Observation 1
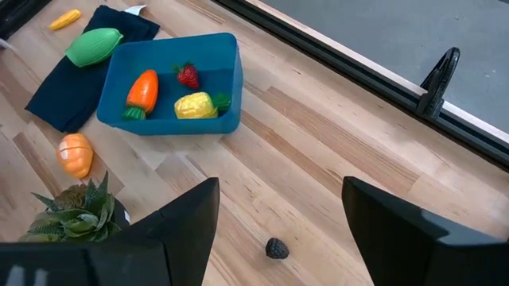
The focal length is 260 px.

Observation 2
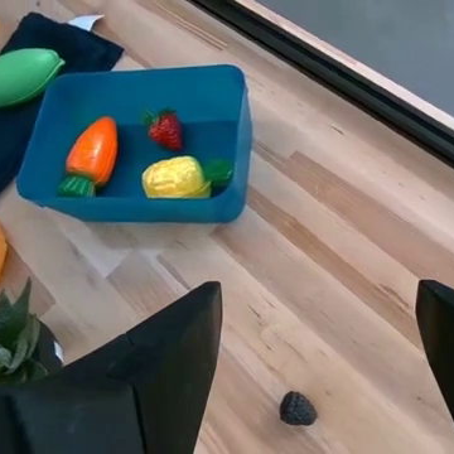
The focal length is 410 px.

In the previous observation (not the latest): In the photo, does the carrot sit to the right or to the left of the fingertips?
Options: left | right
left
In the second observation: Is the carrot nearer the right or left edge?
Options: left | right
left
